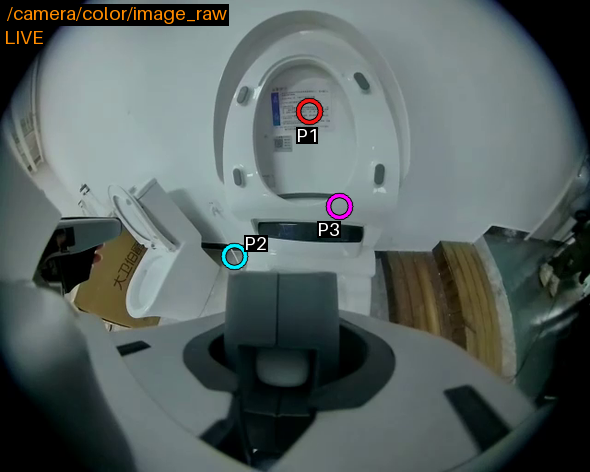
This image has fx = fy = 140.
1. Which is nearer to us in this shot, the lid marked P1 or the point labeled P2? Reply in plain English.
It looks like the lid marked P1 is nearer.
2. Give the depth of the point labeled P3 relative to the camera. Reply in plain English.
Estimated at 28 cm.
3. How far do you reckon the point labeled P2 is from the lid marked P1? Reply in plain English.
The distance is about 97 cm.
